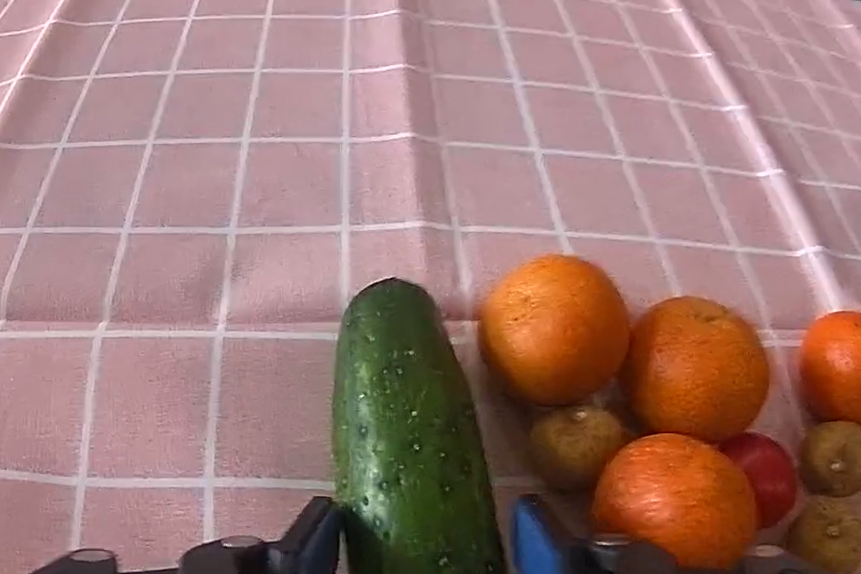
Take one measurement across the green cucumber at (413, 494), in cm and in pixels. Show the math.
Real size ≈ 3.4 cm
Opposite edges: (336, 503), (491, 486)
Size in pixels = √((491 − 336)² + (503 − 486)²) = 156 px
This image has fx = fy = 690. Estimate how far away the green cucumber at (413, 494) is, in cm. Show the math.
Distance from the camera = focal length × real size / size in pixels = 690 × 3.4 / 156 = 15.0 cm
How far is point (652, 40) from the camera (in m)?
0.33
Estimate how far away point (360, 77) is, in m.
0.28
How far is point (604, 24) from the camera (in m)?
0.34
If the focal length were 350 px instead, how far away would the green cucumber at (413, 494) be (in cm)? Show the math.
Distance from the camera = focal length × real size / size in pixels = 350 × 3.4 / 156 = 7.6 cm
